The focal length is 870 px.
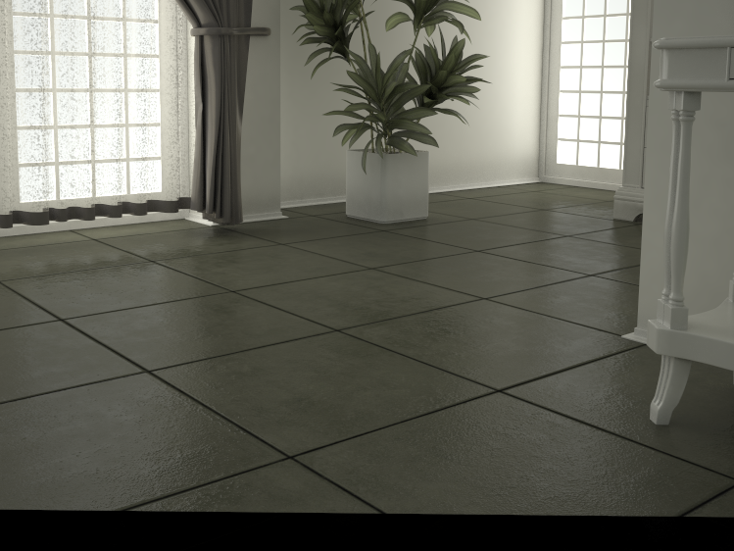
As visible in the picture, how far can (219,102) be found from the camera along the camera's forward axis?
379 cm

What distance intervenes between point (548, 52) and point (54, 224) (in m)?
3.66

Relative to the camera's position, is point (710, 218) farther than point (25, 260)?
No

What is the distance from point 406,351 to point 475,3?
3.85 meters

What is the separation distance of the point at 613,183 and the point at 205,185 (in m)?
3.03

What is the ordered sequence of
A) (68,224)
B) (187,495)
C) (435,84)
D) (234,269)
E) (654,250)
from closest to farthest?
(187,495) → (654,250) → (234,269) → (68,224) → (435,84)

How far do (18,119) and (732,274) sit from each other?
9.27 feet

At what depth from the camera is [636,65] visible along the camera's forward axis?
4409mm

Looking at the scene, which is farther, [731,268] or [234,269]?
[234,269]

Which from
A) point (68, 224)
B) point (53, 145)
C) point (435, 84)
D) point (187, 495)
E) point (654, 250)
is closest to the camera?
point (187, 495)

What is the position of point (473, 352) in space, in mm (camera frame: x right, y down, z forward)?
(284, 203, 2331)

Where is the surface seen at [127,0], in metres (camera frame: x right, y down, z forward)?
(-1.08, -1.23, 3.78)

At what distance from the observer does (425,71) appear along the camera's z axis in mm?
4355

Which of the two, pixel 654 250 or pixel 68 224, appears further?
pixel 68 224

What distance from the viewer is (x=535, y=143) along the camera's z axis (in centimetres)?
619

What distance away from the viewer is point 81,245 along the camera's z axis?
12.2ft

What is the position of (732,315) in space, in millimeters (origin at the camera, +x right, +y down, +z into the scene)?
(801, 86, 1920)

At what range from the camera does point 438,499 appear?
1531mm

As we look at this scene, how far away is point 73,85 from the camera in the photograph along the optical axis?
12.1ft

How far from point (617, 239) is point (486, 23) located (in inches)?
89.7

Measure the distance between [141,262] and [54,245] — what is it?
1.83 feet

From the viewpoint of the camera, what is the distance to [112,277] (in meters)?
3.13

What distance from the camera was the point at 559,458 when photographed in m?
1.70
